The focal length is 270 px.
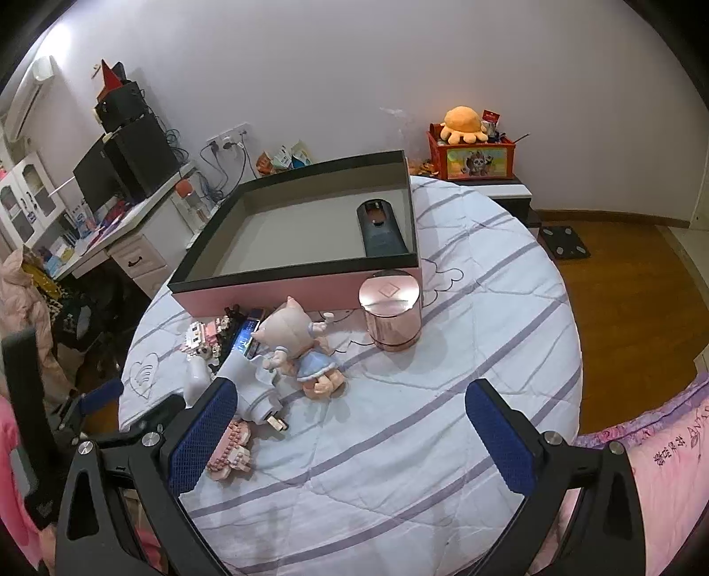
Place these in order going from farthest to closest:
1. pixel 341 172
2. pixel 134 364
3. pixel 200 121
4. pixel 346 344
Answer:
pixel 200 121, pixel 341 172, pixel 134 364, pixel 346 344

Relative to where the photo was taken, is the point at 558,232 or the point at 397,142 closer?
the point at 397,142

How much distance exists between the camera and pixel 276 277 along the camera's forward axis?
24.1 centimetres

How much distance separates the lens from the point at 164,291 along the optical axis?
1.249 ft

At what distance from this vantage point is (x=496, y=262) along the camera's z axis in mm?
250

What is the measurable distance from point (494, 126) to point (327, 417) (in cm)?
125.6

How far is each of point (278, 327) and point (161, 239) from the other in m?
1.092

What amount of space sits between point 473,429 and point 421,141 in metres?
1.209

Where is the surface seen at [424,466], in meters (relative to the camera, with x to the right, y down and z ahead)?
(0.051, 0.109, 0.156)

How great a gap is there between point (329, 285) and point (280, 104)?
113.3 cm

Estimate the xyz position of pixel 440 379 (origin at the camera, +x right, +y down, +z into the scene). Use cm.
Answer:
(7.0, 5.7, 19.5)

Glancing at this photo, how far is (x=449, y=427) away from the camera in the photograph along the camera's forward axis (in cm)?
16.9

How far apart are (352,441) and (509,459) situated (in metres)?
0.133

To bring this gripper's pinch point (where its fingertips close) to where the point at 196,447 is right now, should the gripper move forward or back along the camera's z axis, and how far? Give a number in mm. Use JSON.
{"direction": "back", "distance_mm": 58}

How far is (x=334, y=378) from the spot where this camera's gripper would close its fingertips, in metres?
0.079

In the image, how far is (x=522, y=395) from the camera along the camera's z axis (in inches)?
6.53

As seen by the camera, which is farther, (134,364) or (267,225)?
(267,225)

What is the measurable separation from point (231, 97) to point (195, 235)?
684mm

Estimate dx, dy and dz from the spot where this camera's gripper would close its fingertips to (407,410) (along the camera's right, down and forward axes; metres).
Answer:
(0.042, 0.041, 0.057)

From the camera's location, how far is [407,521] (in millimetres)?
133

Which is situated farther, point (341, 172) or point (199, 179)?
point (199, 179)

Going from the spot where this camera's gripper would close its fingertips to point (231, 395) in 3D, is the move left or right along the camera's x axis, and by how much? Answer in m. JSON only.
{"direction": "left", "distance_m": 0.050}

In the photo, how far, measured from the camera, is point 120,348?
4.438 ft

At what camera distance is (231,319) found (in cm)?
26.9

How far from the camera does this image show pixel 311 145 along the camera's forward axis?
1090 millimetres

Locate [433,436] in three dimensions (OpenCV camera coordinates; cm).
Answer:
(5.9, 9.2, 16.8)

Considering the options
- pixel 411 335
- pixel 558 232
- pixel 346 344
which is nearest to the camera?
pixel 411 335
